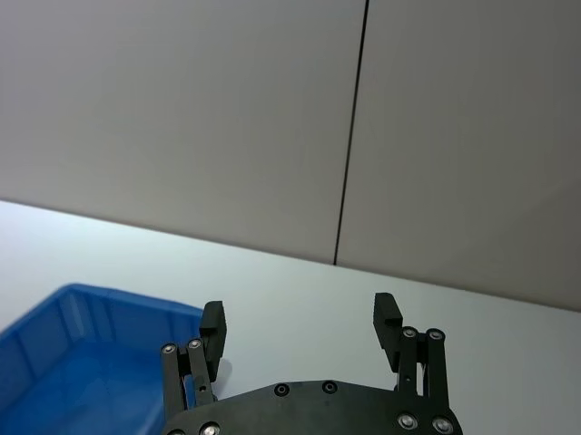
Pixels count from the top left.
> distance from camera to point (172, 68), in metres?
0.52m.
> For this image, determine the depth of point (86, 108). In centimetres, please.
58cm.
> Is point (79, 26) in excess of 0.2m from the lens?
Yes.
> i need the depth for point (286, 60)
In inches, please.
19in.
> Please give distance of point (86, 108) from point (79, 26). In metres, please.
0.12m.
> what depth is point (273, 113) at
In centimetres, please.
51cm.
